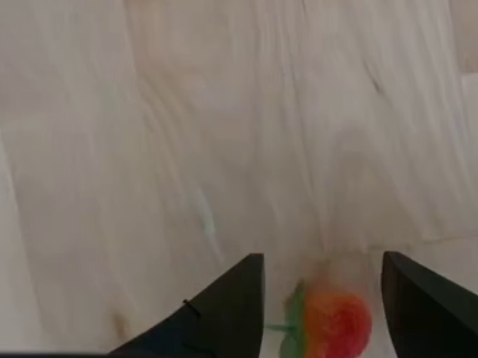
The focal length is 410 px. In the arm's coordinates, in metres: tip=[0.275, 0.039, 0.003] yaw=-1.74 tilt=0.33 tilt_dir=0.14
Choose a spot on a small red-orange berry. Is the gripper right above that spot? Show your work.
Small red-orange berry: at (333, 329)
Where the gripper would land: (322, 258)
Offset right in the image ≈ 0.003 m
Offset up in the image ≈ -0.019 m
Image right, in the arm's axes = (cos(yaw), sin(yaw)) = (cos(-1.74), sin(-1.74)) = (-0.168, -0.986)
Image up, in the arm's axes = (-sin(yaw), cos(yaw)) = (0.986, -0.168)
Move = offset right * image right + offset up * image up = 0.003 * (-0.168, -0.986) + (-0.019) * (0.986, -0.168) = (-0.019, 0.000) m
Target = tip + move = (0.275, 0.039) + (-0.019, 0.000) = (0.256, 0.039) m
Distance to move = sqrt((-0.019)^2 + 0.000^2) = 0.019 m
Lined up (within 0.02 m)? 0.019 < 0.02, so yes
